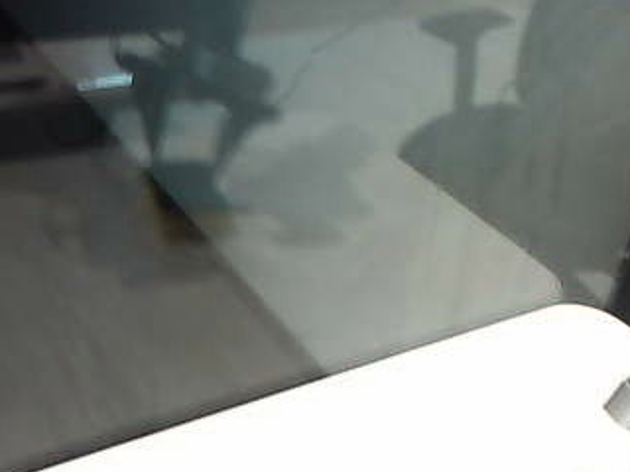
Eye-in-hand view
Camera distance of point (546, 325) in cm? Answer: 82.6
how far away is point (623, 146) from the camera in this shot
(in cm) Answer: 85.0
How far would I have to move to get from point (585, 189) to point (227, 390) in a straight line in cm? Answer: 39.1
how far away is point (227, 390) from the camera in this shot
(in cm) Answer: 71.1
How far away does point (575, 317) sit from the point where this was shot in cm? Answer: 84.4
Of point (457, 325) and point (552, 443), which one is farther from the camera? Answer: point (457, 325)
